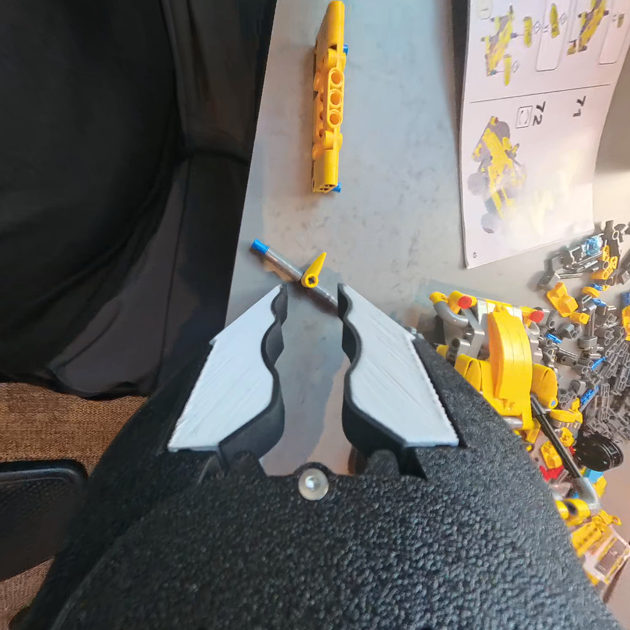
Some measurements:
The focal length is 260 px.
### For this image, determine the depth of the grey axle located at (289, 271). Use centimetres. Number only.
15.0

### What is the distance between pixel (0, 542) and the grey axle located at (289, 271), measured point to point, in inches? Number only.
10.1

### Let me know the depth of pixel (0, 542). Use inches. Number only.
6.7

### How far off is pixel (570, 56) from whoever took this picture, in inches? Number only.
6.5

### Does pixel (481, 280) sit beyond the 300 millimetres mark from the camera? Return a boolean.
False

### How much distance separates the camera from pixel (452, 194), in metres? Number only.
0.175

